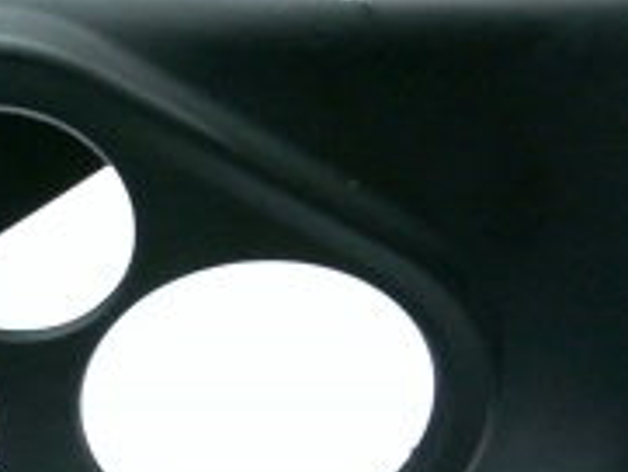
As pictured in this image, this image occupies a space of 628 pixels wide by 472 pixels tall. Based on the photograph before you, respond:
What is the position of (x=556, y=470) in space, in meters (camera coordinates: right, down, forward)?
(0.023, 0.023, 0.076)

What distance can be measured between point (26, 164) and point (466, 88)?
165.5cm

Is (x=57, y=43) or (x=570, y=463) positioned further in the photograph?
(x=570, y=463)

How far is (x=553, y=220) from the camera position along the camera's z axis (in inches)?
2.59

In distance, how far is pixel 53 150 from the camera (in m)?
1.63

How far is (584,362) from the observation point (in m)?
0.07

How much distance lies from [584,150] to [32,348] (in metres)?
0.05

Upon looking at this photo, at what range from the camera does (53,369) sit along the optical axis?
6.5 centimetres

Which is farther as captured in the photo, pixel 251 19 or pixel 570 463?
pixel 570 463

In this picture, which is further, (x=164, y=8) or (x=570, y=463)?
(x=570, y=463)

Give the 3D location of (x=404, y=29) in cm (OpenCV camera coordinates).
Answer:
(0.6, -1.5, 5.8)

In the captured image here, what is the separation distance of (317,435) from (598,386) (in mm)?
26

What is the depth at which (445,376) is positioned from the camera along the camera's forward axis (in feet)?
0.23

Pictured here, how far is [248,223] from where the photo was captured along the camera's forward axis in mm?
61

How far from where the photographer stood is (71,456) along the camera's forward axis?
0.07m

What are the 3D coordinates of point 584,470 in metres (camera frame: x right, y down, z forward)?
(0.025, 0.023, 0.077)

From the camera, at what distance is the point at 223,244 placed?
0.06m

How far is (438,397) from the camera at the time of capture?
70 millimetres

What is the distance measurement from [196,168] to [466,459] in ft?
0.12
